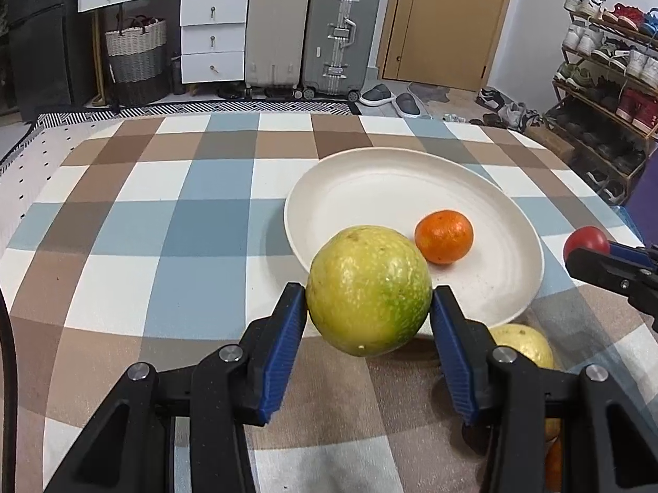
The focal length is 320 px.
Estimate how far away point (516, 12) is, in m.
1.960
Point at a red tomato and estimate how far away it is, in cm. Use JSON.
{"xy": [588, 237], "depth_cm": 15.8}
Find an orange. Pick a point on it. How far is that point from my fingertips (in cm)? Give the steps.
Where the fingertips would meet: pixel (367, 292), depth ≈ 13.1 cm
Orange: pixel (445, 232), depth ≈ 21.0 cm
Forward = object depth - fingertip depth = 21.0 - 13.1 = 7.9 cm
Right of the fingertips ≈ 5.1 cm
Down from the fingertips ≈ -1.9 cm
Straight-line distance = √(forward² + right² + down²) = √(7.9² + 5.1² + (-1.9)²) = 9.6 cm
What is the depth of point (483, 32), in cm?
208.6
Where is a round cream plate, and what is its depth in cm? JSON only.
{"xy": [390, 188], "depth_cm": 28.9}
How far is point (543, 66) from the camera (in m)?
1.809
